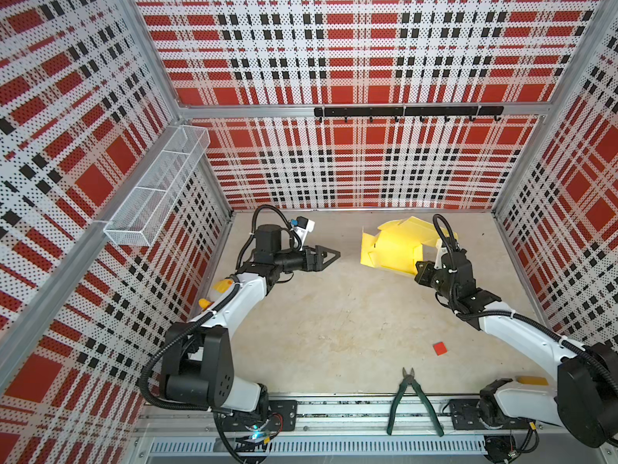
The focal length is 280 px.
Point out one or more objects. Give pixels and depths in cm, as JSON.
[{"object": "small red square block", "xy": [440, 347], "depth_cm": 86.8}]
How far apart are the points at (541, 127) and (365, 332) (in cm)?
88.5
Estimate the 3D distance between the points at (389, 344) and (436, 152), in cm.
70.7
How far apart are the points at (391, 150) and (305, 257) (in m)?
0.570
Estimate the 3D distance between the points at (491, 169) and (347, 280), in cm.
71.6
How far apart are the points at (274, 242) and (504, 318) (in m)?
0.525
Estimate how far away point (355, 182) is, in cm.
119.1
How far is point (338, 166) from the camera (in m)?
1.119
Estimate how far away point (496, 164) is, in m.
1.100
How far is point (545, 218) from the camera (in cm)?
97.8
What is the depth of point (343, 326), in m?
0.913
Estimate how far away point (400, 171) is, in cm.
114.7
